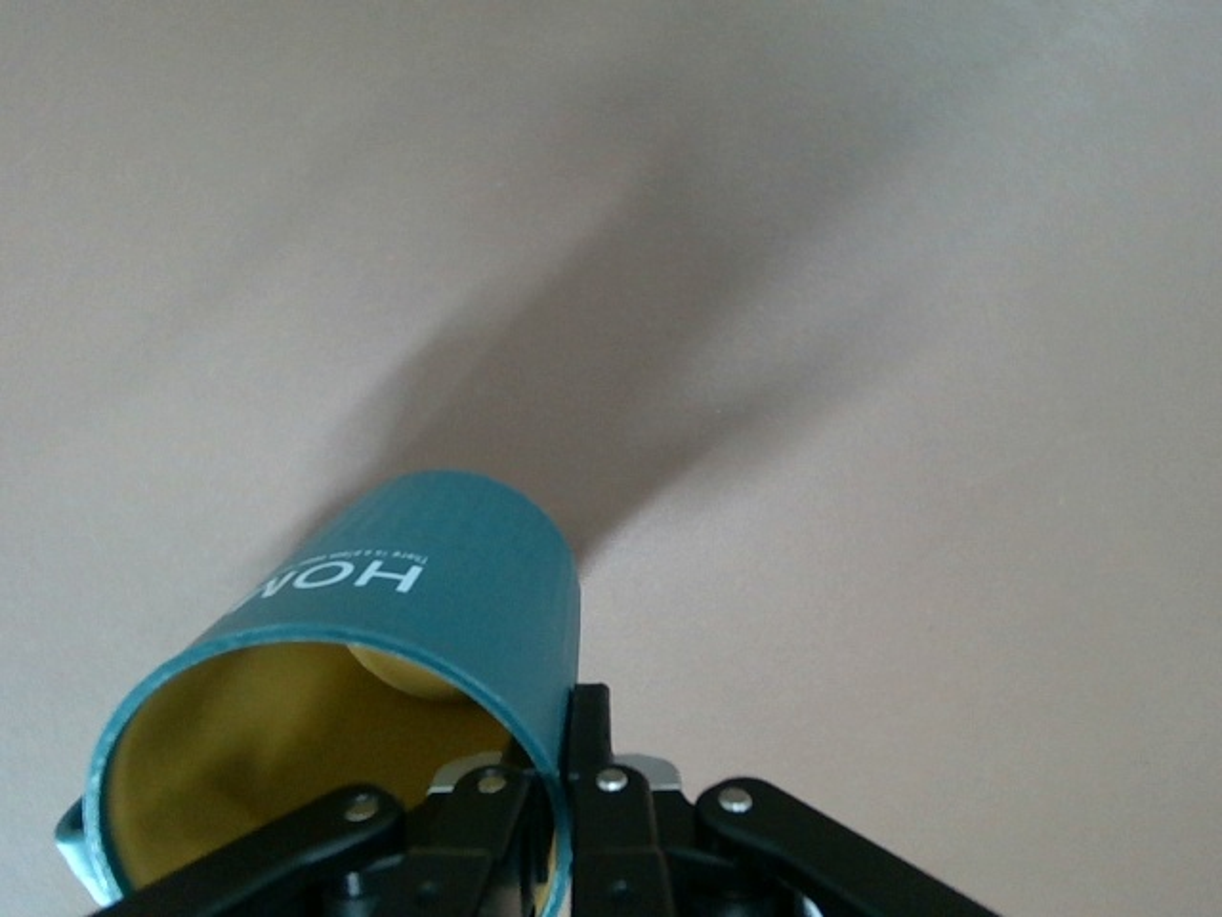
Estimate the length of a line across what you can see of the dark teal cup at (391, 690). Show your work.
True span ≈ 7.1 cm
Edges: (140, 684), (567, 695)
Span in the image = sqrt((567 - 140)^2 + (695 - 684)^2) = 427 px
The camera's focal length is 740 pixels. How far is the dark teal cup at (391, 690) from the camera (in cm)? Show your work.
Distance from the camera = focal length * true span / span in the image = 740 * 7.1 / 427 = 12.3 cm
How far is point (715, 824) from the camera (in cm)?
10.6
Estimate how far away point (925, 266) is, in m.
0.216
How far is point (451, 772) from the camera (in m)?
0.126
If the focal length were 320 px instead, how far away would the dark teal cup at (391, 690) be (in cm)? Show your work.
Distance from the camera = focal length * true span / span in the image = 320 * 7.1 / 427 = 5.3 cm
